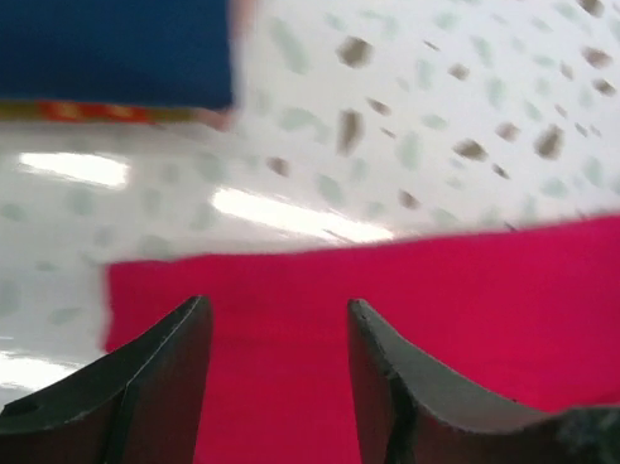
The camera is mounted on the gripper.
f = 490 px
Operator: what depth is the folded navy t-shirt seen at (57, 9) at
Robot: 158 millimeters
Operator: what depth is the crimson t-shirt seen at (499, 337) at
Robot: 291 millimeters
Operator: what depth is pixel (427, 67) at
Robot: 288 millimeters
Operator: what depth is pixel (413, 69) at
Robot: 286 millimeters
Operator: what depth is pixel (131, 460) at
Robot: 77 millimeters
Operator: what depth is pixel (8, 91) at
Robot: 165 millimeters
